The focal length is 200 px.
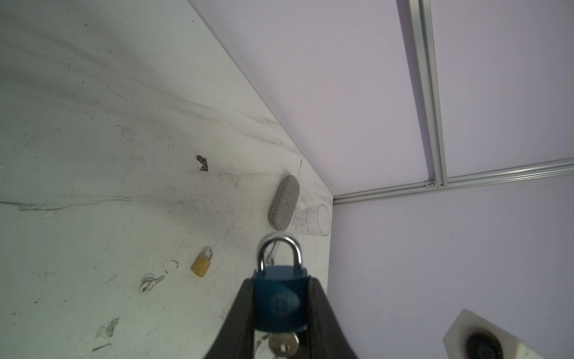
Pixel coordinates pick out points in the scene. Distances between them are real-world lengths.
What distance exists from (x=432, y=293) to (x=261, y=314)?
74.2cm

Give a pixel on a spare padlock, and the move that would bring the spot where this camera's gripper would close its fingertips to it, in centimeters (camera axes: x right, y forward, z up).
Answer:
(202, 262), offset (-13.2, 24.4, -8.3)

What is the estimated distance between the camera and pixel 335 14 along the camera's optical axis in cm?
41.7

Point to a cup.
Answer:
(311, 220)

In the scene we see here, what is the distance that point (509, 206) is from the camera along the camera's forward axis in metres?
0.591

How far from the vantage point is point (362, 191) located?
854 millimetres

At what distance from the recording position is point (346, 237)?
2.692 feet

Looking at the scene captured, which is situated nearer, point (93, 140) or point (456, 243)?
point (93, 140)

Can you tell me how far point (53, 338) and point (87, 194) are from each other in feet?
0.462

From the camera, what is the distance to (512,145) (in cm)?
55.2

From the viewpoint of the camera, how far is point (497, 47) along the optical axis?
1.294 ft

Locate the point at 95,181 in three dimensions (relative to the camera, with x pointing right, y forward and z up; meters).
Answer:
(-0.235, 0.255, -0.005)

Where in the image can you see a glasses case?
(284, 202)

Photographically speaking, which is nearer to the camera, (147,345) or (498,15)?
(147,345)

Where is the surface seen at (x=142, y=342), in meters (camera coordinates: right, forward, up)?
(-0.181, 0.263, -0.202)

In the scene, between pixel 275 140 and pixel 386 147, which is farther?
pixel 386 147

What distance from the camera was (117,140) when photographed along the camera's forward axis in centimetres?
28.2

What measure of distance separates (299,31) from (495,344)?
52.5 centimetres

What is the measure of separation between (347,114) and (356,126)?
0.174ft

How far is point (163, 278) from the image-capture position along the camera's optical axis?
0.296 metres
